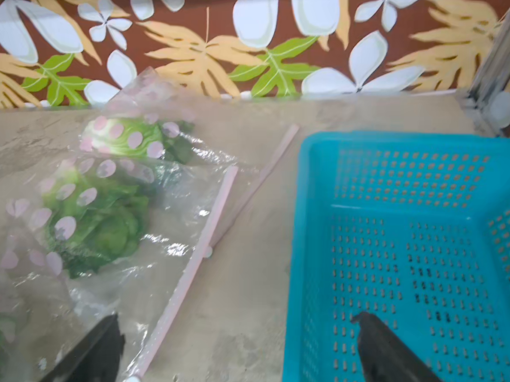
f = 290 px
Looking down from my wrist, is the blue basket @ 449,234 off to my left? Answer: Nope.
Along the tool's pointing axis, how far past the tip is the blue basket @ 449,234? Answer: Approximately 23.4 centimetres.
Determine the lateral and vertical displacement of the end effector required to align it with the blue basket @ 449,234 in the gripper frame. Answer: Right: 26.9 centimetres, down: 14.9 centimetres.
